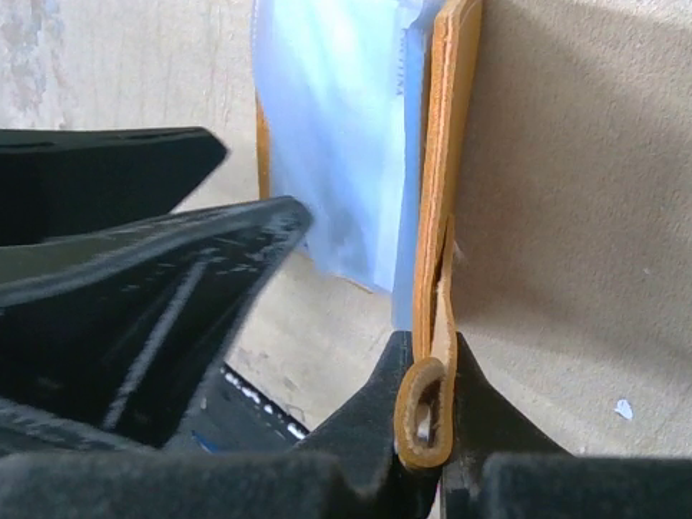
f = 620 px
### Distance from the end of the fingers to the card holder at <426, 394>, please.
5 centimeters

